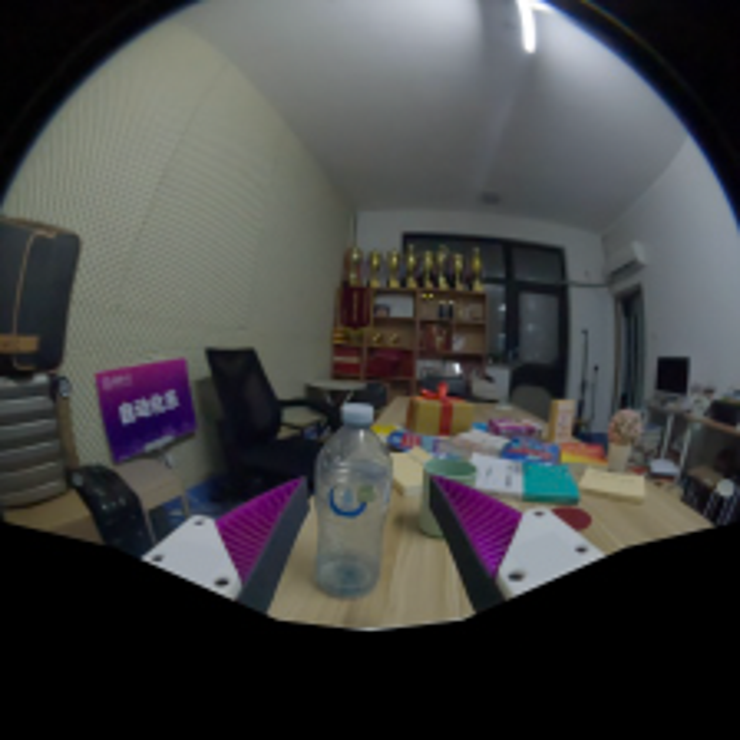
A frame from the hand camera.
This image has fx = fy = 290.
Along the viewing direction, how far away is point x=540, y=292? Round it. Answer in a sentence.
I'd say 321 centimeters.

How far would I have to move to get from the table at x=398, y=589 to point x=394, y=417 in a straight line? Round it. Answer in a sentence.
It's about 92 centimeters.

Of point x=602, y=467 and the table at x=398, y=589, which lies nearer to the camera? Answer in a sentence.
The table at x=398, y=589 is in front.

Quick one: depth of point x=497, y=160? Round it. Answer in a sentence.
The camera is 211 centimeters from point x=497, y=160.

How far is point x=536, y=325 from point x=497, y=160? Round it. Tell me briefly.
Around 209 centimeters, point to point.

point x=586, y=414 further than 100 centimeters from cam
yep

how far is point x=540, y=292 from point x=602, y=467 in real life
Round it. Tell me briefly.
Around 335 centimeters, point to point.

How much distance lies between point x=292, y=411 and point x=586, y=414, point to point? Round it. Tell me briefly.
Close to 366 centimeters.

